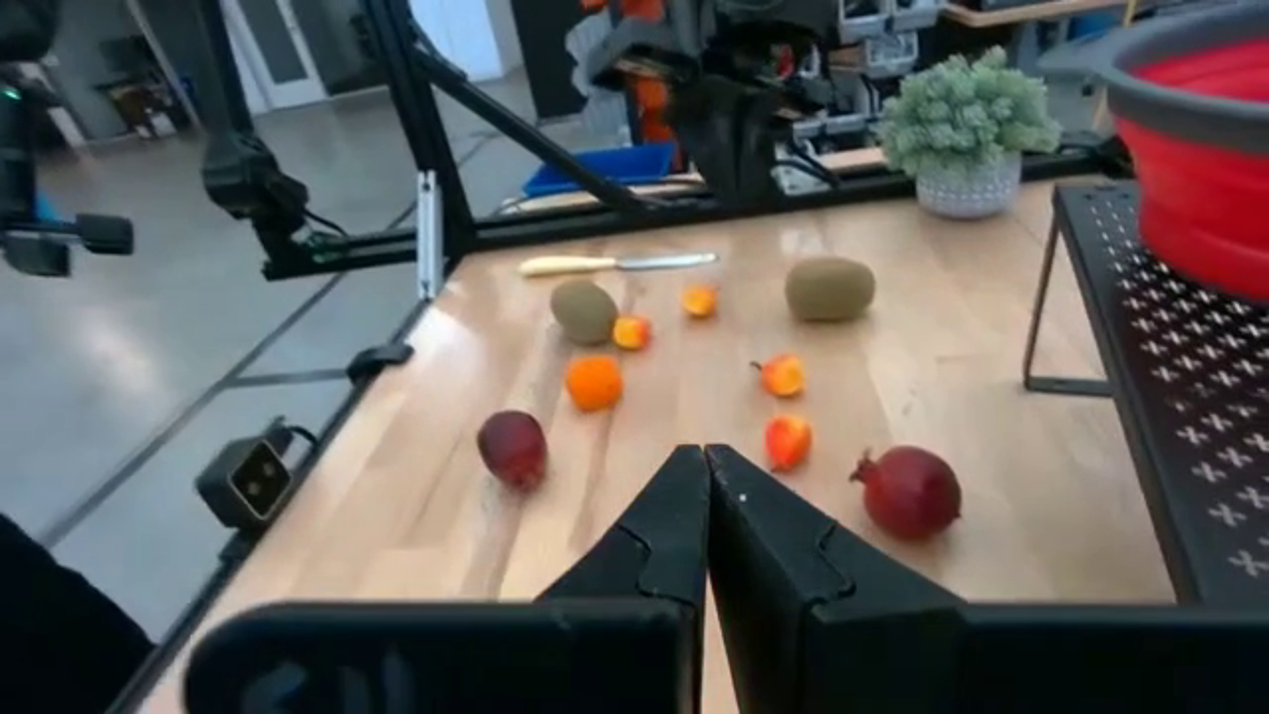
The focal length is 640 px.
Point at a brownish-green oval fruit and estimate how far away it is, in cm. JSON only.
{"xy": [829, 284], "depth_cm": 50.8}
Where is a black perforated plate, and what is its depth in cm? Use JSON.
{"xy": [1182, 336], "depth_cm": 23.0}
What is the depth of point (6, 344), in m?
3.159
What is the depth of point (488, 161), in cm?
389.1
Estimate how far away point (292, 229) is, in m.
0.815
